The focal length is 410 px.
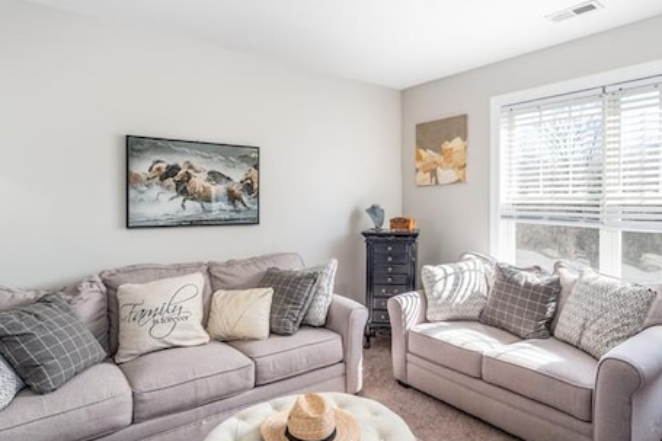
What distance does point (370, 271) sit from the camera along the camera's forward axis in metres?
3.74

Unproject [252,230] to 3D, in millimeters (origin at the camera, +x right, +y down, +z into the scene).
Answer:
(-647, 82, 3543)

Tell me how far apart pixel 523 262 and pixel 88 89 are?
3.55 m

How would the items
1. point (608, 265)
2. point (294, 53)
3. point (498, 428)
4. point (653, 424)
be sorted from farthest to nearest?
point (294, 53) > point (608, 265) > point (498, 428) > point (653, 424)

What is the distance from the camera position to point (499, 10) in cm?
253

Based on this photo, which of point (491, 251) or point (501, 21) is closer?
point (501, 21)

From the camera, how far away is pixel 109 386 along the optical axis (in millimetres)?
2087

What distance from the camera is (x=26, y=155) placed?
2681mm

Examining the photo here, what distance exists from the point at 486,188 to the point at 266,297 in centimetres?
216

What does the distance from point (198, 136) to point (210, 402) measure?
6.32 feet

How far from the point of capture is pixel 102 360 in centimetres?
240

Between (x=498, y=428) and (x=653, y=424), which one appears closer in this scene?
(x=653, y=424)

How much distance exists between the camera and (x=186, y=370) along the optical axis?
7.46ft

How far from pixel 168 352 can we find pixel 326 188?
2039mm

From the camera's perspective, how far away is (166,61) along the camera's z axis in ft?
10.2

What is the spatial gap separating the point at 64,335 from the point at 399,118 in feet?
11.6

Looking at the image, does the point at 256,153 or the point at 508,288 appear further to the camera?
the point at 256,153

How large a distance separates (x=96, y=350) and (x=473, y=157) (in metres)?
3.20

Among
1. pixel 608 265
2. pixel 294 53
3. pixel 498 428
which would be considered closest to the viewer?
pixel 498 428

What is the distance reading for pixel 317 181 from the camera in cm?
389

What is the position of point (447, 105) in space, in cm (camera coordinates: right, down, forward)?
(116, -113, 394)

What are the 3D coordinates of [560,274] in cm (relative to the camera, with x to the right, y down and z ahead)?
(163, 38, 279)

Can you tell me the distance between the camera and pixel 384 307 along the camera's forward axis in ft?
12.2
